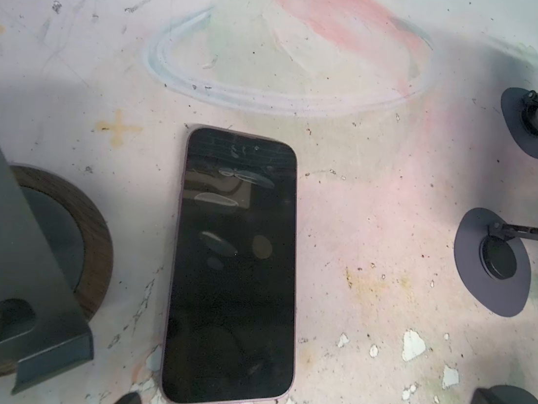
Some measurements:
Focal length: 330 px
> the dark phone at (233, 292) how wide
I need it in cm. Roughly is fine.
About 7 cm across.
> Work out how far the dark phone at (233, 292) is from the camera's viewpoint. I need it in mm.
I'd say 190 mm.
